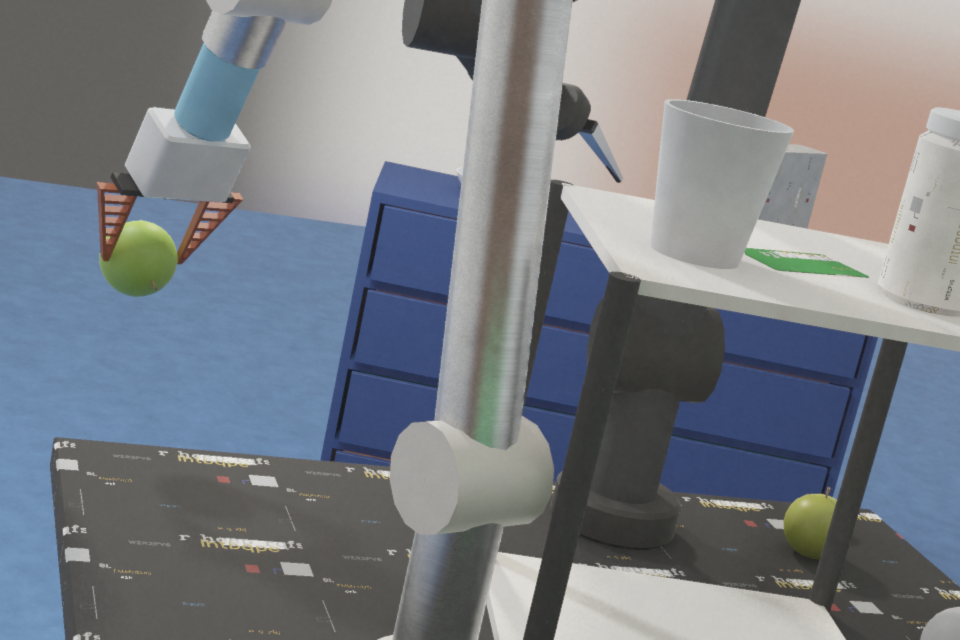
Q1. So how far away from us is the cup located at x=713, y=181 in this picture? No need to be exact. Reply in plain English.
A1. The cup located at x=713, y=181 has a depth from the camera of 1.1 meters.

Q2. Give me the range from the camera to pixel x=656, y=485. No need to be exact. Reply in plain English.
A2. Looking through the camera, pixel x=656, y=485 is about 1.5 meters away.

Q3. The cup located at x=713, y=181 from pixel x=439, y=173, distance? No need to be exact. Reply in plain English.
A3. The segment joining the cup located at x=713, y=181 and pixel x=439, y=173 has a length of 2.0 meters.

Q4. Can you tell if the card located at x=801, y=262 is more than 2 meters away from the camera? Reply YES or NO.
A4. NO.

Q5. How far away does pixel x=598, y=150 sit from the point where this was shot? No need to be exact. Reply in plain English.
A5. From where the picture was taken, pixel x=598, y=150 is about 1.6 meters away.

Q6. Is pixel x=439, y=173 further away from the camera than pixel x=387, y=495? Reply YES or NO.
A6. YES.

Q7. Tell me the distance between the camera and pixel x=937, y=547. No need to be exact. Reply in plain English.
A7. The image puts pixel x=937, y=547 at a depth of 4.0 meters.

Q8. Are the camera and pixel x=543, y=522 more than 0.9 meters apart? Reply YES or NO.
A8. YES.

